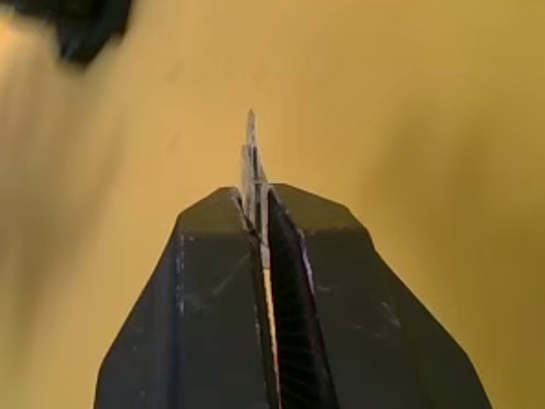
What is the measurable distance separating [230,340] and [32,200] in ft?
0.57

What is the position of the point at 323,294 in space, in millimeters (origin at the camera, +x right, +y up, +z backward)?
(5, -9, -73)

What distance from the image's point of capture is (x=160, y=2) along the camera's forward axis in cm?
17.5

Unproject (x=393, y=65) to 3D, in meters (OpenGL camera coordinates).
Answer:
(0.018, 0.022, -0.112)

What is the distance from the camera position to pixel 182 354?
6.5 cm

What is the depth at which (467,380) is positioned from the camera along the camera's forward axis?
0.07 meters

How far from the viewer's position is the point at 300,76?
0.423ft

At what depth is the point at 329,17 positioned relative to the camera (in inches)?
4.90

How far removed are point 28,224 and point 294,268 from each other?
0.537ft

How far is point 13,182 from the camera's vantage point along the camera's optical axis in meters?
0.24

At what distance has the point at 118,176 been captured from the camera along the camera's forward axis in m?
0.18

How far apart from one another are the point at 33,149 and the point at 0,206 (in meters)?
0.03

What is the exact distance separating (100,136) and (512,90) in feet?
0.41

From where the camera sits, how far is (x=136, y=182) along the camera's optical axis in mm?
175

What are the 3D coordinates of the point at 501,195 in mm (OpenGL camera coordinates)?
(29, 1, -95)

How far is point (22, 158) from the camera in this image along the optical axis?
0.764 ft

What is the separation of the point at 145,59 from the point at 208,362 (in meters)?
0.13
